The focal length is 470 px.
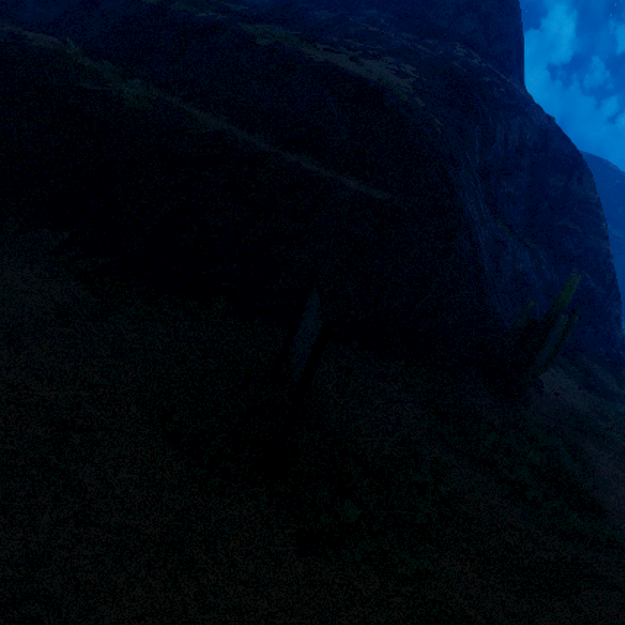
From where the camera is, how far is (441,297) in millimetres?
13452

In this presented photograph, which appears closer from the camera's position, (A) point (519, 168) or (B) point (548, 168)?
(A) point (519, 168)

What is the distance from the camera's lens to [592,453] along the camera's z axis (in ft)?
38.6

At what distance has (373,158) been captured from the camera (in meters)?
14.7

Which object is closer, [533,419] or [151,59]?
[533,419]

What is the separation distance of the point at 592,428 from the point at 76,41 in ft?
73.3

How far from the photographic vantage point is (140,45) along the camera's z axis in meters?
18.5

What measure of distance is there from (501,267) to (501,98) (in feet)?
36.2

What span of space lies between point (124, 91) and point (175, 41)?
657 centimetres

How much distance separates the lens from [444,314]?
531 inches

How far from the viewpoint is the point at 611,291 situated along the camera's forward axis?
90.6ft

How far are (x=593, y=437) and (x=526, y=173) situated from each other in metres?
18.7

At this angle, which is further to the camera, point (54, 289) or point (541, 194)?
point (541, 194)

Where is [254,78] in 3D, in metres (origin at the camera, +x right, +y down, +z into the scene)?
(-1.57, -6.88, 15.15)

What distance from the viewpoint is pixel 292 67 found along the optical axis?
15.4 metres

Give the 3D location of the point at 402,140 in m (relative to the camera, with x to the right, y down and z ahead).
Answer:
(2.92, -5.31, 15.07)

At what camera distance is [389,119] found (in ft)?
50.5

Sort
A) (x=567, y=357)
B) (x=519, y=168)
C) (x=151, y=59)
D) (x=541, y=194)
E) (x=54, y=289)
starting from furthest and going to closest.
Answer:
(x=541, y=194)
(x=519, y=168)
(x=567, y=357)
(x=151, y=59)
(x=54, y=289)

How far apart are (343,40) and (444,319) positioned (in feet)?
49.3

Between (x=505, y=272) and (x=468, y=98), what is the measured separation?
8458 mm

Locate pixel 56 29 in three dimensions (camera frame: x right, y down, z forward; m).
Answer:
(-10.77, -11.98, 23.32)

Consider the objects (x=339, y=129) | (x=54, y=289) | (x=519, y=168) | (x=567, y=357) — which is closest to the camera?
(x=54, y=289)

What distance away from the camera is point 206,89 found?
15.1 meters
